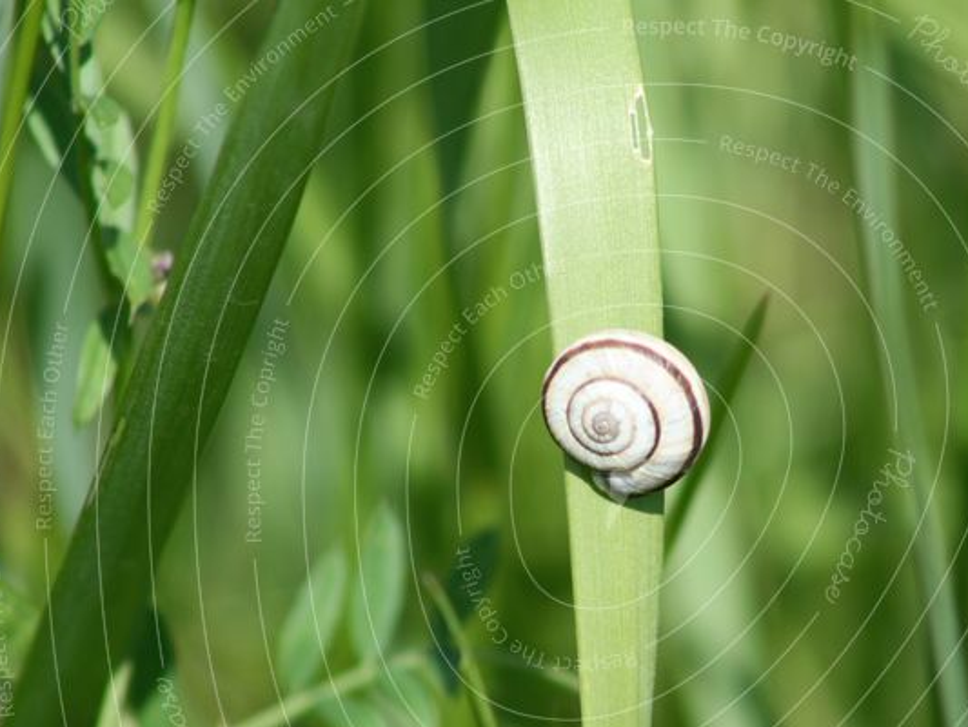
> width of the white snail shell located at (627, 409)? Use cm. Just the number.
1.6
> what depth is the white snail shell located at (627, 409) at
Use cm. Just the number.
18.5
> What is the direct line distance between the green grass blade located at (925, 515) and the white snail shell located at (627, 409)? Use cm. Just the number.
3.2
